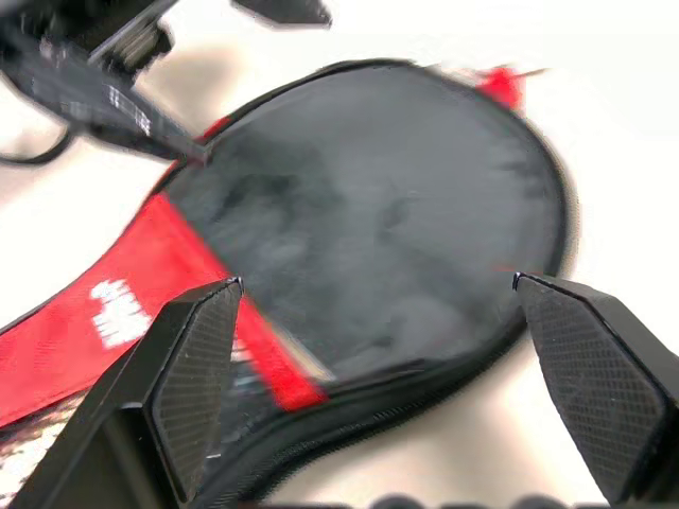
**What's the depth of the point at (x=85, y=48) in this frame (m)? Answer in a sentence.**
I'd say 0.140 m.

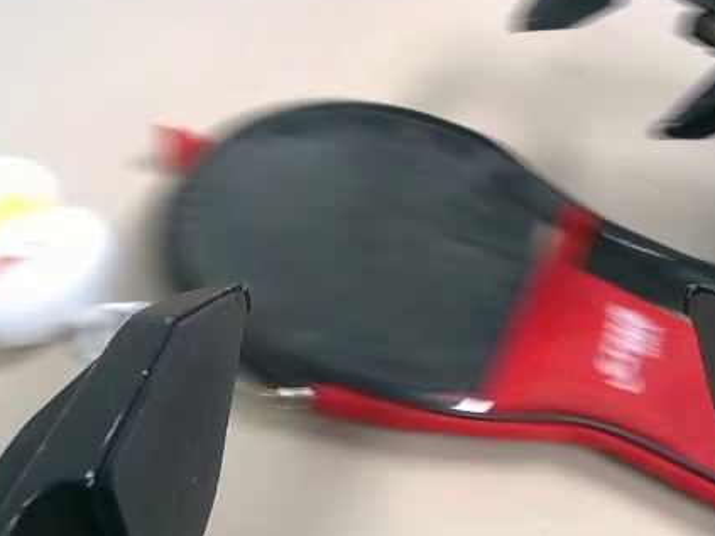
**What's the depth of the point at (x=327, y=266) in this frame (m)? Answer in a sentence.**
I'd say 0.254 m.

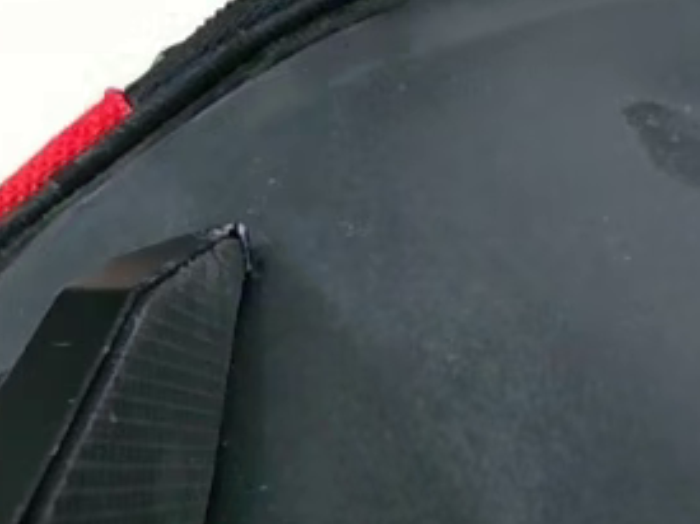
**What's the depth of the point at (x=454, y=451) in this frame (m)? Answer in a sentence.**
I'd say 0.096 m.

